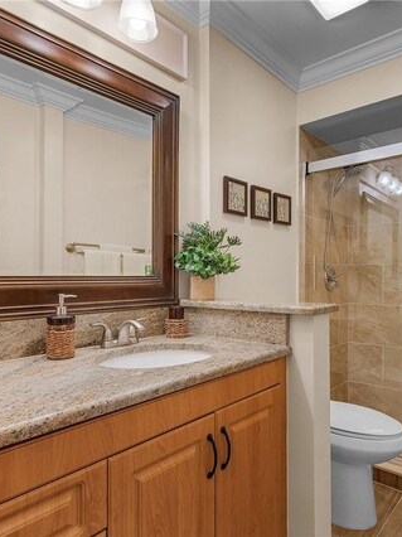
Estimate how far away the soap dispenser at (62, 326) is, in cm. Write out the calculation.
Endpoints: (61, 293), (60, 360)
Physical span ≈ 22.0 cm
Span in pixels = sqrt((61 - 60)^2 + (360 - 293)^2) = 67 px
Focal length ≈ 360 px
Distance = focal length * physical span / span in pixels = 360 * 22.0 / 67 = 118.2 cm
